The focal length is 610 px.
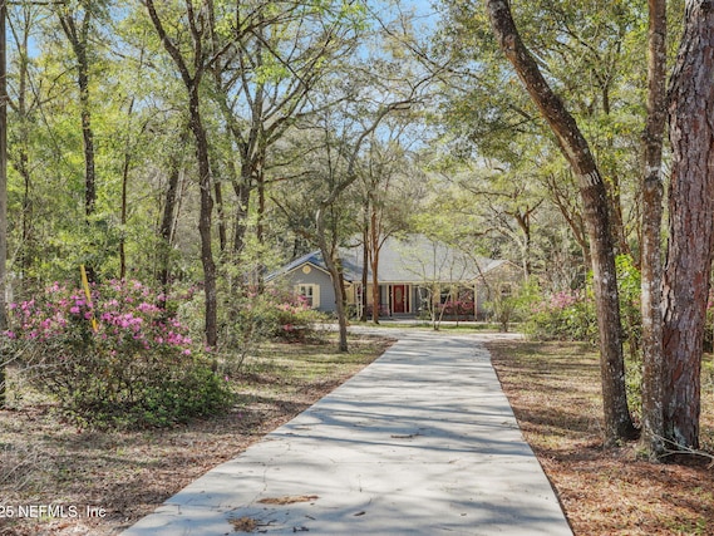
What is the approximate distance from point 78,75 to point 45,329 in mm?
8568

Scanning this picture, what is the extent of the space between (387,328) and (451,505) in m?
22.1

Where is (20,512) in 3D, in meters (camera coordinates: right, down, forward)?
(-2.07, 1.51, 3.78)

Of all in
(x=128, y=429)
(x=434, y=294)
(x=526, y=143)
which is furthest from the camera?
(x=434, y=294)

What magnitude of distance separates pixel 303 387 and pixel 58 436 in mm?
4240

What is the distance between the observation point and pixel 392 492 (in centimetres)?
428

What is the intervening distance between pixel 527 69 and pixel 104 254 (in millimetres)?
10529

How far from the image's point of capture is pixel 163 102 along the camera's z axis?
35.3 feet

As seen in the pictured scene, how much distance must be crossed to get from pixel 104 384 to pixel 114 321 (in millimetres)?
680

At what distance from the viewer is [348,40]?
1263cm

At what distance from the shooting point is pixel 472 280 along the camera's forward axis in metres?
28.1

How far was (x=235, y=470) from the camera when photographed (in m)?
4.89

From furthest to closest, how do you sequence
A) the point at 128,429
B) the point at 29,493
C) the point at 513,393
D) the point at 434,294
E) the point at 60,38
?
the point at 434,294 > the point at 60,38 > the point at 513,393 > the point at 128,429 > the point at 29,493

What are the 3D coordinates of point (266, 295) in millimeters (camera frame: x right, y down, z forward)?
(-2187, 669, 14788)

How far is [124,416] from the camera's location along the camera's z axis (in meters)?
6.40

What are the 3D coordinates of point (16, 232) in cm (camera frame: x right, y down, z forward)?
(-799, -83, 1446)

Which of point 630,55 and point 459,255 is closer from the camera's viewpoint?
point 630,55

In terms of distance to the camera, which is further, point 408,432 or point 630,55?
point 630,55

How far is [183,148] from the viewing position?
36.2ft

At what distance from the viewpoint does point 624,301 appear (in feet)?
35.0

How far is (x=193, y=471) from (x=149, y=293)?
13.4ft

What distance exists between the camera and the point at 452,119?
405 inches

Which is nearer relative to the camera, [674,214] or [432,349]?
[674,214]
